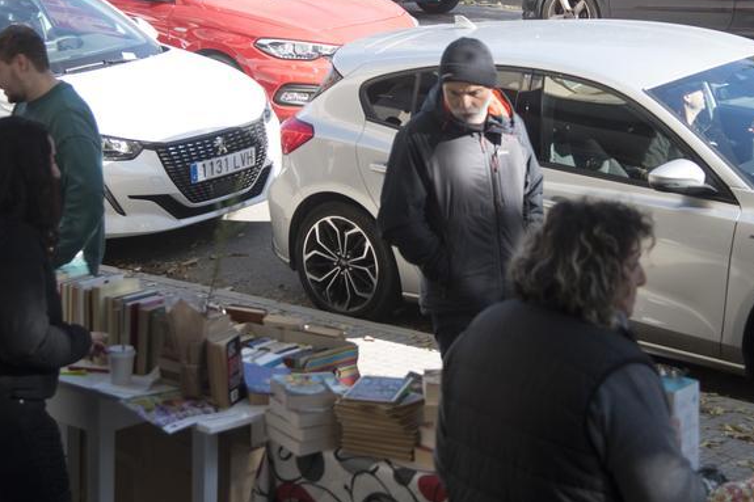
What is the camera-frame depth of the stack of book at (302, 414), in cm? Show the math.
Edge pixels: (302, 373), (302, 456)
Actual span across the view ≈ 25.4 cm
Apparent span = 456 − 373 = 83 px
Focal length ≈ 1590 px
Depth = focal length × actual span ÷ apparent span = 1590 × 25.4 ÷ 83 = 486.6 cm
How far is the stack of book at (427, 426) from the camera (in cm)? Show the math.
Edge pixels: (435, 368), (430, 470)
Actual span across the view ≈ 30.4 cm
Apparent span = √((435 − 430)² + (470 − 368)²) = 102 px
Depth = focal length × actual span ÷ apparent span = 1590 × 30.4 ÷ 102 = 473.9 cm
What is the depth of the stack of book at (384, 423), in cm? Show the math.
Edge pixels: (379, 375), (379, 459)
Actual span across the view ≈ 25.3 cm
Apparent span = 459 − 375 = 84 px
Depth = focal length × actual span ÷ apparent span = 1590 × 25.3 ÷ 84 = 478.9 cm
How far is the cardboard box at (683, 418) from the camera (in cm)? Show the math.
Edge pixels: (670, 370), (698, 468)
Actual span across the view ≈ 26.3 cm
Apparent span = √((698 − 670)² + (468 − 370)²) = 102 px
Depth = focal length × actual span ÷ apparent span = 1590 × 26.3 ÷ 102 = 410.0 cm
